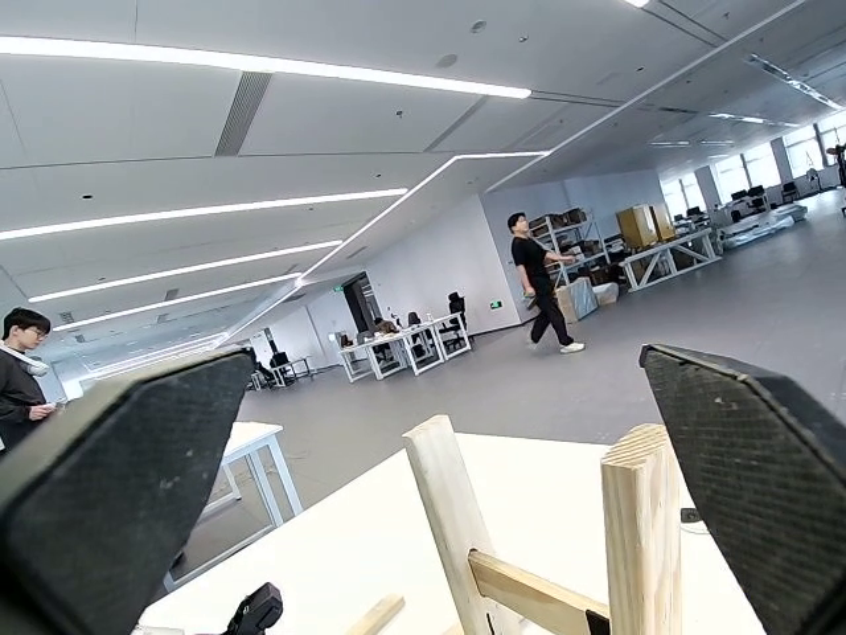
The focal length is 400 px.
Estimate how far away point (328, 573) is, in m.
0.582
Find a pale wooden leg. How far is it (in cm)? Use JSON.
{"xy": [639, 468], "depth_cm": 15.3}
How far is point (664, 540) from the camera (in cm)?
16.3
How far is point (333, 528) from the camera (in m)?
0.706
